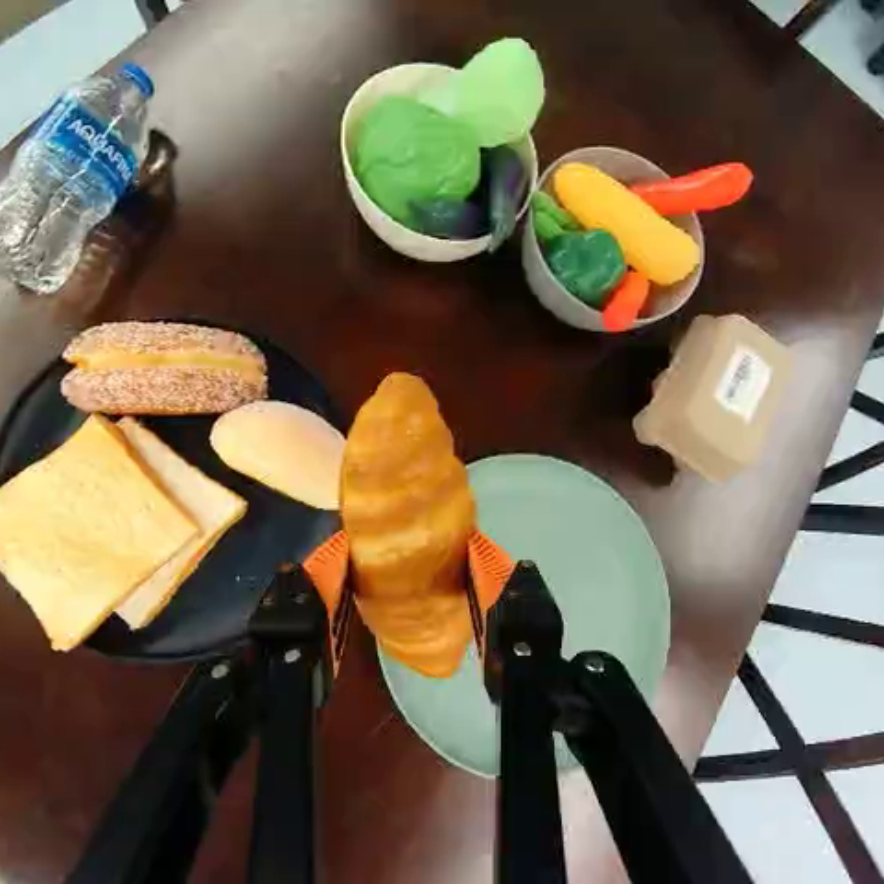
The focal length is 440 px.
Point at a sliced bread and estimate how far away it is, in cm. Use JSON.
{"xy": [76, 535], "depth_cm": 29.0}
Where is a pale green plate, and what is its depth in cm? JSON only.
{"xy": [599, 577], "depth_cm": 38.8}
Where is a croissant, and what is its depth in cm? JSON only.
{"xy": [406, 479], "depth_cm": 16.9}
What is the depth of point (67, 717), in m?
0.31
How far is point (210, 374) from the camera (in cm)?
30.8
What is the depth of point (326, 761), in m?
0.33
